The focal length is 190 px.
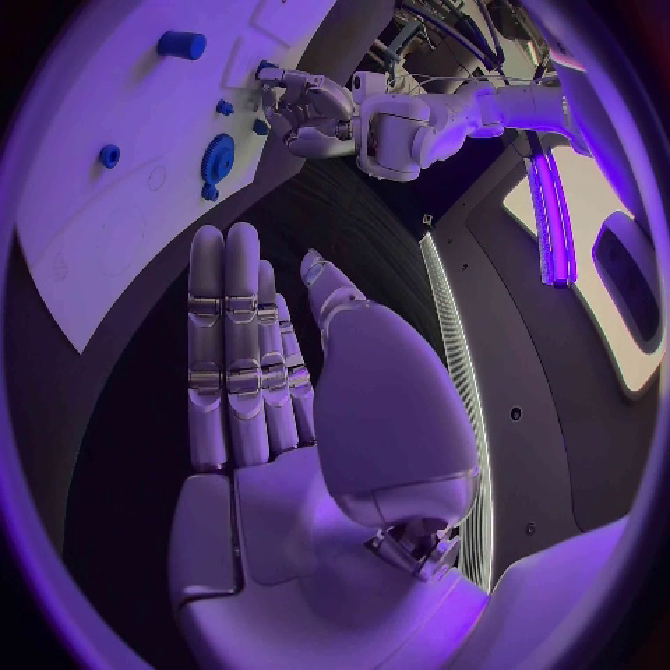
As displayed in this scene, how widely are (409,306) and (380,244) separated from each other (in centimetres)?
53.2

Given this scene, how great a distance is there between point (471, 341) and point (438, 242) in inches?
56.10

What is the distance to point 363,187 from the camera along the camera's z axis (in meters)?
2.194

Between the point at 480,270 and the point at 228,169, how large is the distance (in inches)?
83.54

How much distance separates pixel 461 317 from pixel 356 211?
1.279 meters

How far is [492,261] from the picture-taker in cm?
138.8

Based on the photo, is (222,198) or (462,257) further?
(462,257)

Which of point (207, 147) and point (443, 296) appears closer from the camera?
point (207, 147)

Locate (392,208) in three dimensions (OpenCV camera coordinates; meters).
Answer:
(0.962, -1.531, 2.528)

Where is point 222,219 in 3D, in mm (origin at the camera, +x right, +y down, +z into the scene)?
(-222, -192, 328)

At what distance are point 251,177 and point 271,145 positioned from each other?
76mm

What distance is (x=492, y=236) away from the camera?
1.461m

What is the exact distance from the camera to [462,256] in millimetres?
1768

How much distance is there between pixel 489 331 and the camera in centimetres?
122.4

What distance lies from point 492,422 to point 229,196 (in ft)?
5.330

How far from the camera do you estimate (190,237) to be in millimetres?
252

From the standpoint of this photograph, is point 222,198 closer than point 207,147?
No

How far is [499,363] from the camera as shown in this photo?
41.87 inches

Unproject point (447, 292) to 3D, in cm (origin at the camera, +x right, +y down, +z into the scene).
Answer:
(127.7, -36.7, 179.2)

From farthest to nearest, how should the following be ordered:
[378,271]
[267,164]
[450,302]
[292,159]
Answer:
[450,302] → [378,271] → [292,159] → [267,164]

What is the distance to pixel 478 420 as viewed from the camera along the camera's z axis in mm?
1030

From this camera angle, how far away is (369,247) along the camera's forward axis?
4.666 ft

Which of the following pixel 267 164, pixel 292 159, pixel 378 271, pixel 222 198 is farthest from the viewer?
pixel 378 271
